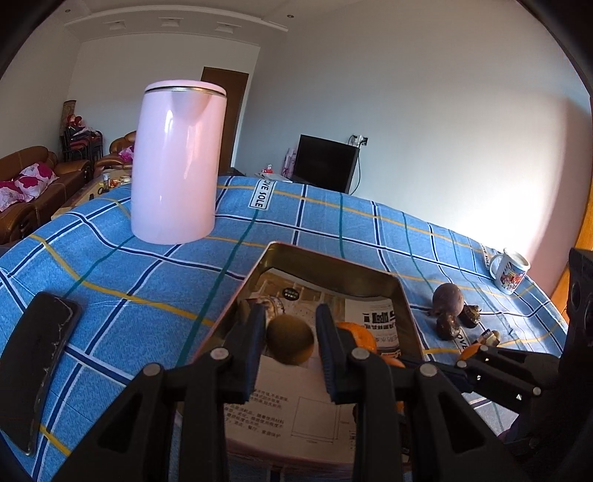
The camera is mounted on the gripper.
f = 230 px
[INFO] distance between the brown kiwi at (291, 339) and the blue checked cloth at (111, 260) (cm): 24.4
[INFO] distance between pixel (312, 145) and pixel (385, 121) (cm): 71.7
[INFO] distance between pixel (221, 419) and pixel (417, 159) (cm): 163.0
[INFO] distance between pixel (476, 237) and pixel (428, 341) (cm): 122.5
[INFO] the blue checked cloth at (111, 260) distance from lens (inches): 8.3
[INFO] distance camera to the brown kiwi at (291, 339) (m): 0.104
